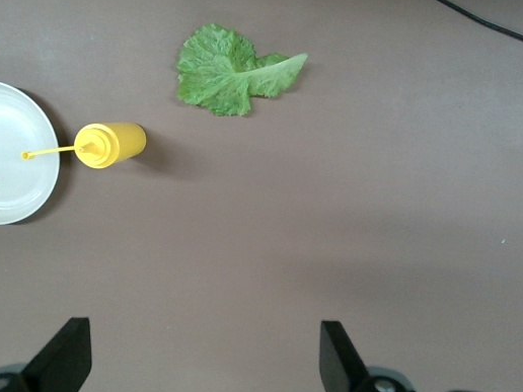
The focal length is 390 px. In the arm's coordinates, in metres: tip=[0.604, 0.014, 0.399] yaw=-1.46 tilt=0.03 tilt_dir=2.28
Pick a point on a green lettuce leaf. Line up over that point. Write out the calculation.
Green lettuce leaf: pixel (232, 71)
Where the gripper would land: (230, 191)
Error right in the picture ≈ 0.006 m
Error up in the picture ≈ 0.163 m
Picture right, in the arm's axes = (cos(yaw), sin(yaw)) = (cos(-1.46), sin(-1.46)) = (0.111, -0.994)
Picture up, in the arm's axes = (-sin(yaw), cos(yaw)) = (0.994, 0.111)
Move = error right × picture right + error up × picture up = 0.006 × (0.111, -0.994) + 0.163 × (0.994, 0.111) = (0.163, 0.012) m
New position = tip + move = (0.604, 0.014) + (0.163, 0.012) = (0.767, 0.026) m
Length of the move = √(0.163² + 0.012²) = 0.163 m
Already lined up (within 0.02 m)? 0.163 ≥ 0.02, so no
